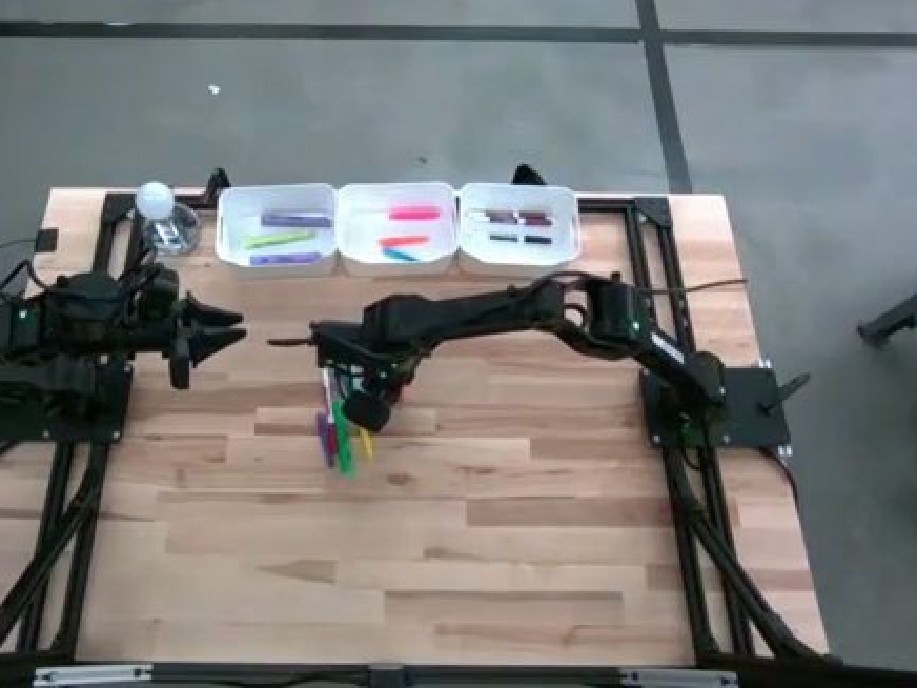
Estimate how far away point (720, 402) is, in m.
0.905
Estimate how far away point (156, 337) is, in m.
0.816
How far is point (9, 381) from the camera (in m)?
0.884
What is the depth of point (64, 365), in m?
0.912
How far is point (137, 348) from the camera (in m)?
0.815
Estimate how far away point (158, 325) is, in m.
0.804
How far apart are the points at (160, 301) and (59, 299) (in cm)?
11.2
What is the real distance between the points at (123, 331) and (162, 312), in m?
0.053
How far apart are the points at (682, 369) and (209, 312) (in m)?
0.617
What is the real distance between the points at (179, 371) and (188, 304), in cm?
12.2
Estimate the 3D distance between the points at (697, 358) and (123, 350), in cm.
74.6
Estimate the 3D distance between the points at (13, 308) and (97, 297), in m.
0.126
